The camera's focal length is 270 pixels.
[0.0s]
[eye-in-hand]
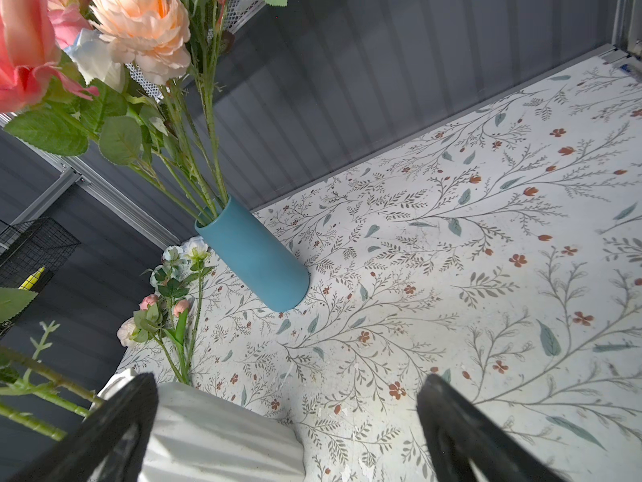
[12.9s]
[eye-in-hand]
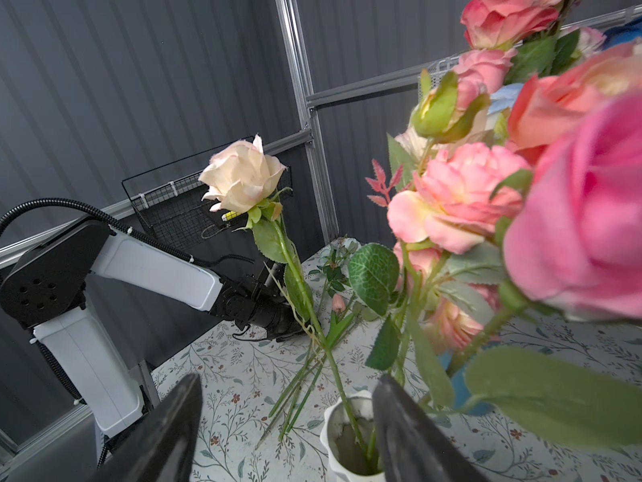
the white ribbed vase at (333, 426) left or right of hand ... right
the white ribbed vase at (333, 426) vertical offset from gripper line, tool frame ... down 6.6 inches
